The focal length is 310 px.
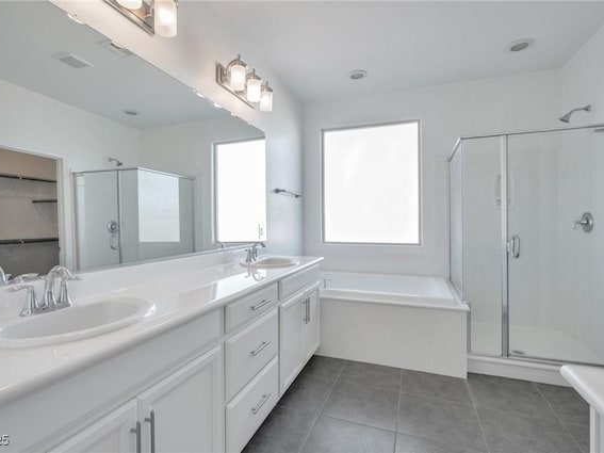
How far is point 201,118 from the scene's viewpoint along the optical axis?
1.92 m

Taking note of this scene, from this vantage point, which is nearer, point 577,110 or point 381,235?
point 577,110

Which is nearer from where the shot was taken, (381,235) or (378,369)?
(378,369)

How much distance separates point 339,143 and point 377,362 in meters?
2.45

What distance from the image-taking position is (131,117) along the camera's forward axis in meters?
1.47

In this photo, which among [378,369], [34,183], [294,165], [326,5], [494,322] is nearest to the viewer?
[34,183]

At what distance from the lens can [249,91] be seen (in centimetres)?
227

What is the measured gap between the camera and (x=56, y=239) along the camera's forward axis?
1.12 m

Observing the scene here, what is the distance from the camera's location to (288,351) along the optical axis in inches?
73.9

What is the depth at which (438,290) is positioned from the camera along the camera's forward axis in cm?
279

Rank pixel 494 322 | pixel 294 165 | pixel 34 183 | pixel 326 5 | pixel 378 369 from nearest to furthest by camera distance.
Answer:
1. pixel 34 183
2. pixel 326 5
3. pixel 378 369
4. pixel 494 322
5. pixel 294 165

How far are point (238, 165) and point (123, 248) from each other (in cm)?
116

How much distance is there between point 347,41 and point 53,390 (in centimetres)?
272

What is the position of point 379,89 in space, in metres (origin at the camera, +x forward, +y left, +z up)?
(3.36, -0.84, 1.49)

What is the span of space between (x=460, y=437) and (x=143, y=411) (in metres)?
1.65

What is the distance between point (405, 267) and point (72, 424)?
3.23 metres

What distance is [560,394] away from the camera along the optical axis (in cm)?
210

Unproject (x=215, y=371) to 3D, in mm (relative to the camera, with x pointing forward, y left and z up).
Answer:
(1174, 337, -563)

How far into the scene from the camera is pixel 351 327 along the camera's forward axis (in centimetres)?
258

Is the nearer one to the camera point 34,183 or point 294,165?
point 34,183

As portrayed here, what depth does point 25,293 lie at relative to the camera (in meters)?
0.99

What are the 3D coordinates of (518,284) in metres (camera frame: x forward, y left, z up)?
(2.89, -1.98, -0.53)

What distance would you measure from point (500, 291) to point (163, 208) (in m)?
2.90
